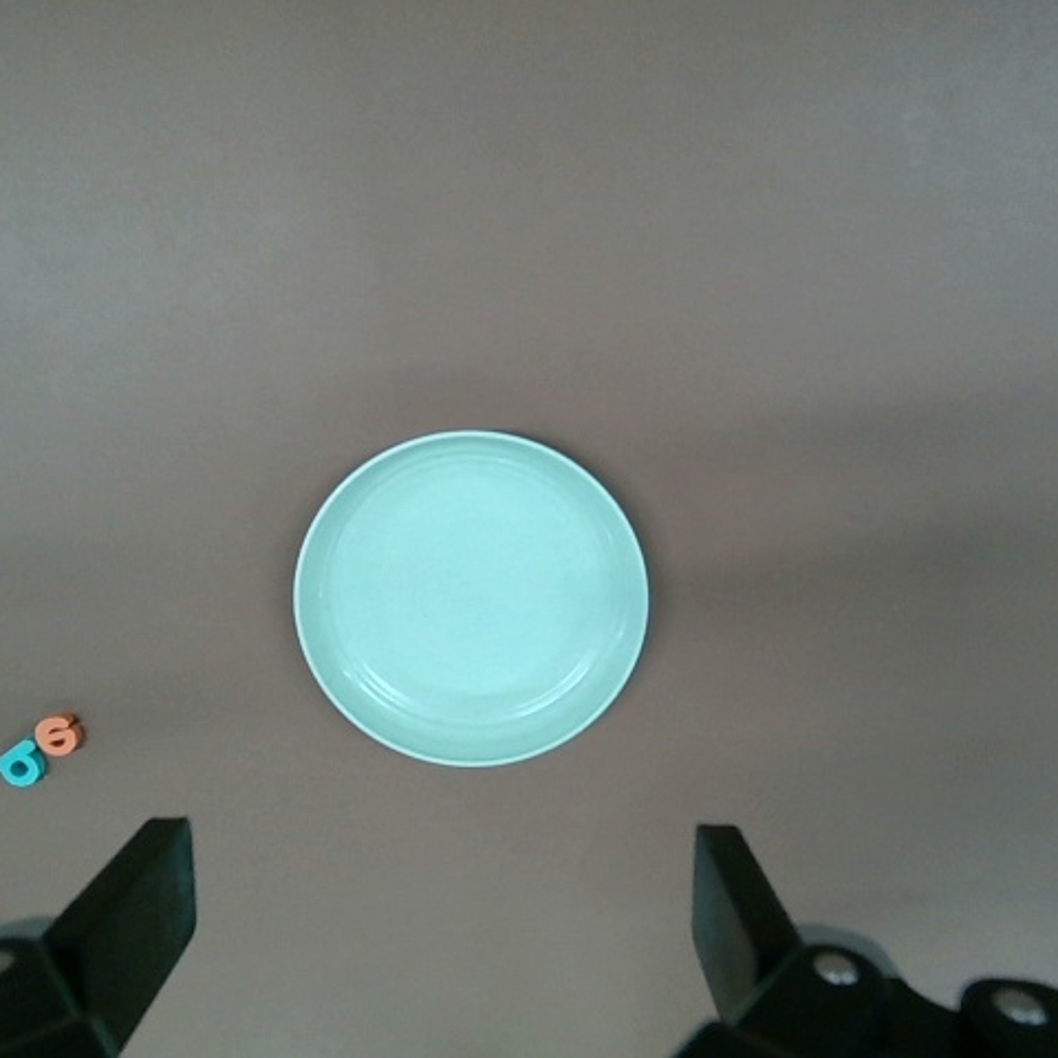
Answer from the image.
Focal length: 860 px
Estimate the blue plate's real width, not how big it looks in the image. Round it.
8 inches

Find the distance between the blue plate and the camera. Round it.
20 inches

